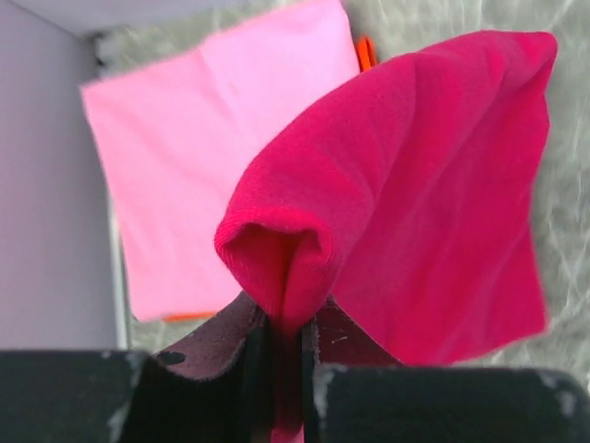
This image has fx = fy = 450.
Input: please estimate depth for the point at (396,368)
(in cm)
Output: 3.3 centimetres
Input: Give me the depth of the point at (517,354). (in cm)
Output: 33.1 centimetres
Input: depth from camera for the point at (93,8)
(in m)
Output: 0.425 metres
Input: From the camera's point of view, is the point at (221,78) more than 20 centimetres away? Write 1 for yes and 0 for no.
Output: 1
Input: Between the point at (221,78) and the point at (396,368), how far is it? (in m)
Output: 0.361 metres
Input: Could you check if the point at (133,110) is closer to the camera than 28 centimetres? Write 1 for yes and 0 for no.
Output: 0
